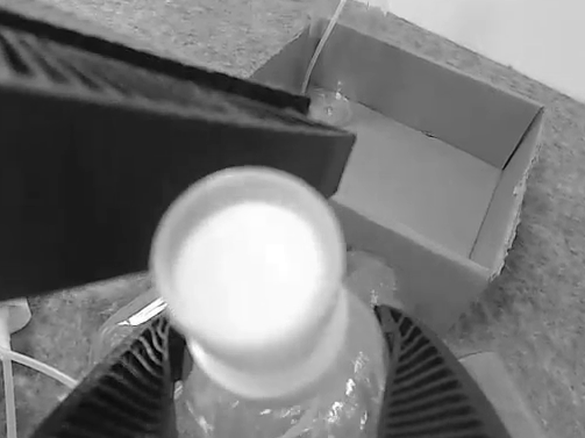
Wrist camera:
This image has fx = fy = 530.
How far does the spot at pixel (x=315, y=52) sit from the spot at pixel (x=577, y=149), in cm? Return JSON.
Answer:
{"answer_cm": 20.6}
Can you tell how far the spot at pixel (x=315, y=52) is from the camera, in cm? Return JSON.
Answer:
{"answer_cm": 35.3}
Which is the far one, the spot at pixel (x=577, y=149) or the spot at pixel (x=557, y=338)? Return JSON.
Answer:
{"answer": "spot at pixel (x=577, y=149)"}
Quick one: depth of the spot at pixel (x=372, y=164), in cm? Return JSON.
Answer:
{"answer_cm": 36.6}
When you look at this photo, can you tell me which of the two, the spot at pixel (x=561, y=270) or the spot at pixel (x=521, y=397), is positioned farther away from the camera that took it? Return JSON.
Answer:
{"answer": "spot at pixel (x=561, y=270)"}
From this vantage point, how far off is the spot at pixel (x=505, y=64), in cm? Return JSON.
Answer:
{"answer_cm": 47.2}
